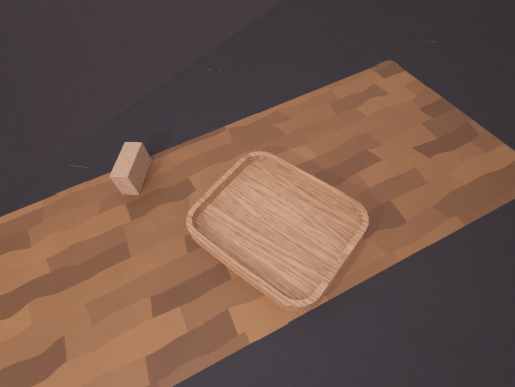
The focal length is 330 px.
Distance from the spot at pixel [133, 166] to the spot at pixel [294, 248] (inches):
9.5
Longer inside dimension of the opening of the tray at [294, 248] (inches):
6.9
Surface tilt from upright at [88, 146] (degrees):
90
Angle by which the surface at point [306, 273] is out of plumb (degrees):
90
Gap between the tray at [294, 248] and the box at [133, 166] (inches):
3.7
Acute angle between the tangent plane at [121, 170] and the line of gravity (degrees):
90
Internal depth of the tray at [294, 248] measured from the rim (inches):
0.6
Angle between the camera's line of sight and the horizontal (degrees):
55
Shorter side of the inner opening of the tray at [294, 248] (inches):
5.6
